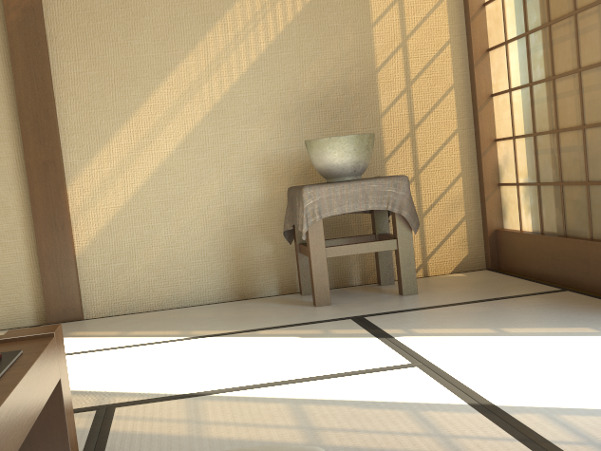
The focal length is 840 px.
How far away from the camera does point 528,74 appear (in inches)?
170

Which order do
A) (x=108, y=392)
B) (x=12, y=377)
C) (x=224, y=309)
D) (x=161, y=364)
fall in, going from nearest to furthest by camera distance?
(x=12, y=377)
(x=108, y=392)
(x=161, y=364)
(x=224, y=309)

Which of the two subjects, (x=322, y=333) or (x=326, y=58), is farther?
(x=326, y=58)

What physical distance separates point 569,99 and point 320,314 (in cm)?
150

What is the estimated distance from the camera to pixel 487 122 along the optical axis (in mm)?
4810

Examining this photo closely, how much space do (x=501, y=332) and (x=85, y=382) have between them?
4.97 ft

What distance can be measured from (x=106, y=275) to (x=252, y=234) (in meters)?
0.84

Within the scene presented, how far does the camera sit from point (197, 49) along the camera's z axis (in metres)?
4.62

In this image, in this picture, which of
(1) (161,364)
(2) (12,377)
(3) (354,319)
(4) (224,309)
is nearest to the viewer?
(2) (12,377)

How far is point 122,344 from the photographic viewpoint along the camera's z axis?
12.0ft

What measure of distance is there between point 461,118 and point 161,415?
301 cm

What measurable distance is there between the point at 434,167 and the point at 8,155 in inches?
93.2

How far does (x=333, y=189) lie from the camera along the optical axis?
4.09 metres

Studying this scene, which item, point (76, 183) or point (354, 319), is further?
point (76, 183)

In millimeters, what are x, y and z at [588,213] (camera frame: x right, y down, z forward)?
(1292, -53, 3859)

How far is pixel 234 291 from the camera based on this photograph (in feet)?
15.4

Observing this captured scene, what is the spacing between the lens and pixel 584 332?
9.70ft

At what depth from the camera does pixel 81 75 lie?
14.9 feet

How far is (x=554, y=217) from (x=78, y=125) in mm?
2523

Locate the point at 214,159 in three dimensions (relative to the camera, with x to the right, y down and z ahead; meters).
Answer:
(-0.48, -0.37, 4.66)

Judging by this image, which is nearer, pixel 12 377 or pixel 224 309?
pixel 12 377

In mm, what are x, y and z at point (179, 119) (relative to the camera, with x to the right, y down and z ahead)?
(-663, -583, 4624)

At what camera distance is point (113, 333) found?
3951mm
